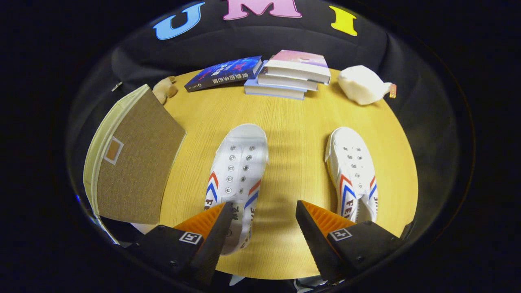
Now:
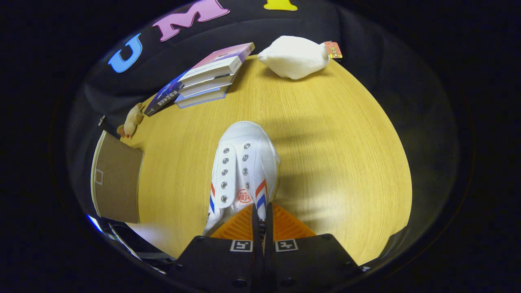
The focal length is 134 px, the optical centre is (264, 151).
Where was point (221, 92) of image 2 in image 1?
[302, 94]
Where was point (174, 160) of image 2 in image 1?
hidden
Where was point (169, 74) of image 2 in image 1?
[217, 57]
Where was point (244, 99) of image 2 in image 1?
[325, 108]
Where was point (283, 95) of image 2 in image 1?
[354, 115]
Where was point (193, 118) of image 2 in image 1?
[269, 109]
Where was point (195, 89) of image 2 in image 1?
[278, 81]
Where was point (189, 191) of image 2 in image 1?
[279, 185]
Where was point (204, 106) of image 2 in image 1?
[281, 101]
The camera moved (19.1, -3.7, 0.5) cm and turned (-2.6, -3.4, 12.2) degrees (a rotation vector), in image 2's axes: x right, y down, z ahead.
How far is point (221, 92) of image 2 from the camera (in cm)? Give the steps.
Match in image 1: (302, 94)
Lens distortion: too large to triangulate
Depth by eye ~ 29.9 cm
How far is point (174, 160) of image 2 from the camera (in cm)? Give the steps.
Match in image 1: hidden, so can't triangulate
Depth by eye ~ 25.5 cm
